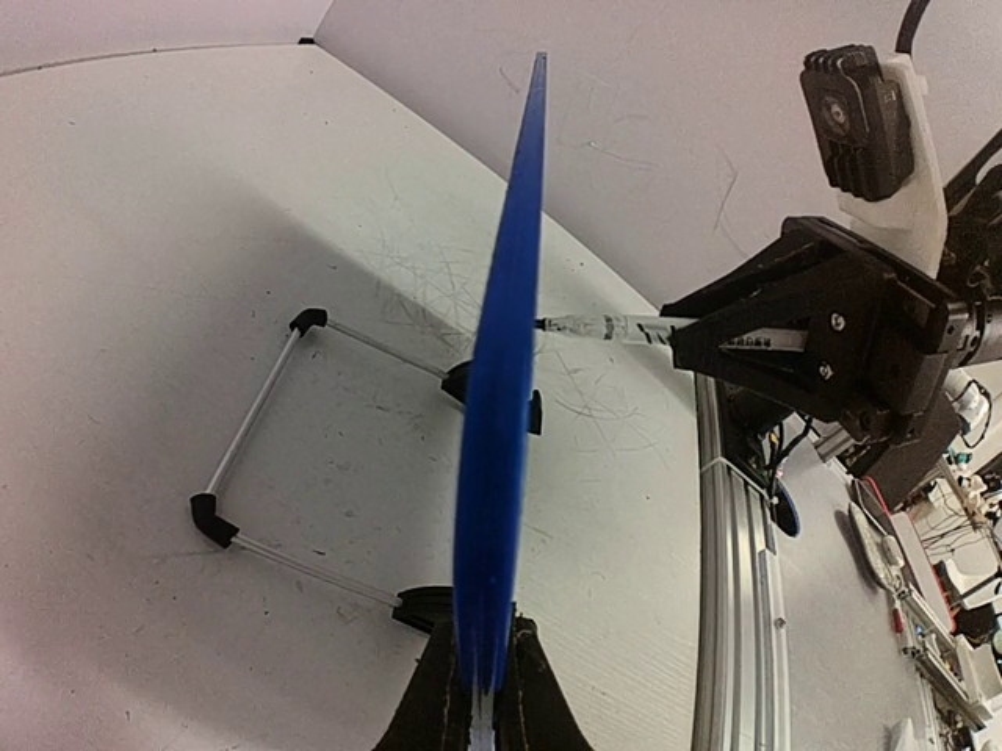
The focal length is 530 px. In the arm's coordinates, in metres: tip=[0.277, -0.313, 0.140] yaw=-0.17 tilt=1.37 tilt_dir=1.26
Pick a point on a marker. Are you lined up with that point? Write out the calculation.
Marker: at (611, 329)
Where the gripper would land if lowered vertically: (297, 725)
Error right in the picture ≈ 0.039 m
Error up in the picture ≈ 0.109 m
Picture right, in the arm's axes = (cos(yaw), sin(yaw)) = (cos(-0.17), sin(-0.17)) = (0.986, -0.169)
Picture up, in the arm's axes = (-sin(yaw), cos(yaw)) = (0.169, 0.986)
Move = error right × picture right + error up × picture up = 0.039 × (0.986, -0.169) + 0.109 × (0.169, 0.986) = (0.057, 0.101) m
Goal = tip + move = (0.277, -0.313) + (0.057, 0.101) = (0.334, -0.212) m
Length of the move = √(0.057² + 0.101²) = 0.116 m
Lined up (within 0.02 m)? 0.116 ≥ 0.02, so no
